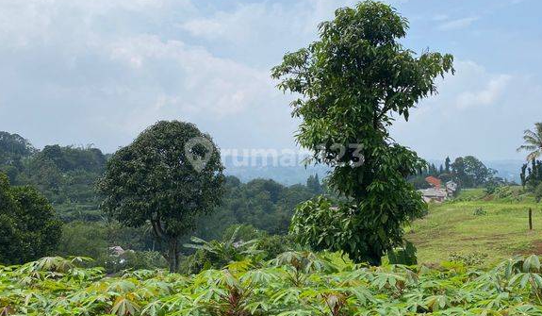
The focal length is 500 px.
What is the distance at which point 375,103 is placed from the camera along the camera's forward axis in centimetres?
605

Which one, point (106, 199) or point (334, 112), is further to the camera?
point (106, 199)

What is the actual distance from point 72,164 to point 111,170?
89.8ft

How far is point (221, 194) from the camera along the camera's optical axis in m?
15.6

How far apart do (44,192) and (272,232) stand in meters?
15.7

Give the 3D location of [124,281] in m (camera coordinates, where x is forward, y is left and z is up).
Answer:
(2.40, 0.70, -0.59)

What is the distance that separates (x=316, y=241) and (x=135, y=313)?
13.6ft

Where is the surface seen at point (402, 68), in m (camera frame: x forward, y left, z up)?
(5.66, -1.49, 1.01)

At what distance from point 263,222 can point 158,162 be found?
1769 cm

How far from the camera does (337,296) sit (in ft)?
6.46

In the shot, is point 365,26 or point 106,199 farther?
point 106,199

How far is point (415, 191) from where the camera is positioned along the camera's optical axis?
237 inches

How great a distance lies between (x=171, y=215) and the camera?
14688 millimetres

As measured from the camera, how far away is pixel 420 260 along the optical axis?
12.8 m

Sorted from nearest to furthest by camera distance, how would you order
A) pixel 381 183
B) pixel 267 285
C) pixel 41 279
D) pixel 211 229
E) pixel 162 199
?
pixel 267 285
pixel 41 279
pixel 381 183
pixel 162 199
pixel 211 229

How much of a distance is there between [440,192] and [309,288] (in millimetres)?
38678

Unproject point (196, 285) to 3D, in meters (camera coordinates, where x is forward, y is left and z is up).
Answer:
(2.46, 0.36, -0.62)

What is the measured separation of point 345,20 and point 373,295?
14.8 feet

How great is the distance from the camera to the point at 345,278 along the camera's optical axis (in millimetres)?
2429

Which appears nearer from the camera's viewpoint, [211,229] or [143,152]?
[143,152]

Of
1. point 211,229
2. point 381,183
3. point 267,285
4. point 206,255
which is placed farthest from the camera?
point 211,229

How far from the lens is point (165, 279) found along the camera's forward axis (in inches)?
105

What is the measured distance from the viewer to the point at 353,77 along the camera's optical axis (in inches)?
237
